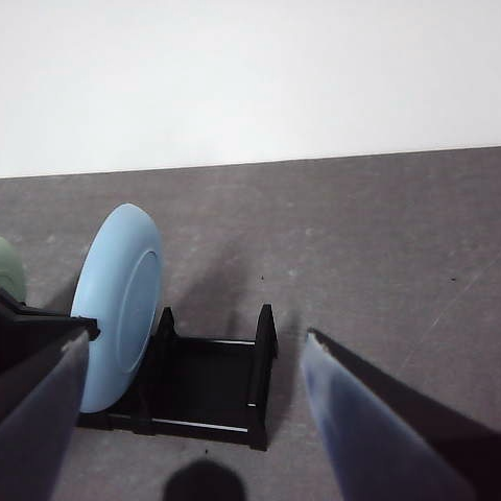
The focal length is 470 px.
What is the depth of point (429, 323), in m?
0.519
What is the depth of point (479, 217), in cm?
62.3
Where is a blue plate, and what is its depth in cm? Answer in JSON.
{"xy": [118, 289], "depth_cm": 38.3}
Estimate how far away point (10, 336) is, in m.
0.369
